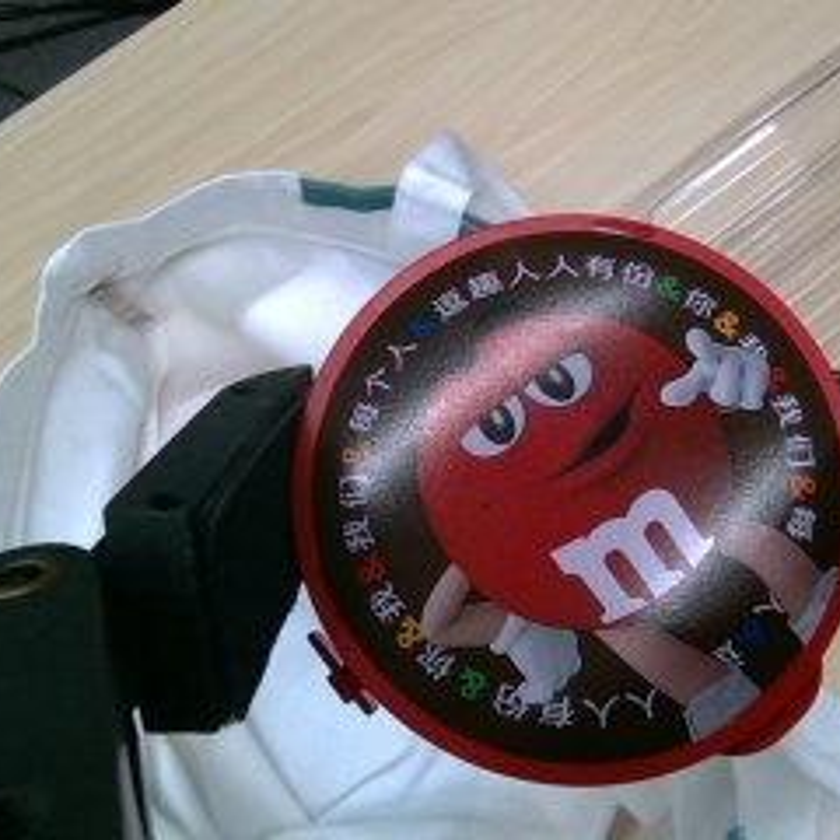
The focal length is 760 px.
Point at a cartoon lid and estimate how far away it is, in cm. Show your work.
Position in the image: (575, 495)
Opposite edges: (579, 218), (579, 782)
Apparent size = 782 - 218 = 564 px
Real size ≈ 6.5 cm
Distance from the camera = focal length × real size / apparent size = 760 × 6.5 / 564 = 8.8 cm
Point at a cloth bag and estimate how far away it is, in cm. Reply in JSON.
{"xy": [204, 292], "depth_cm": 28.6}
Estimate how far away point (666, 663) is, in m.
0.085
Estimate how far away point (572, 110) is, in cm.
34.0
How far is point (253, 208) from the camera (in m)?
0.253
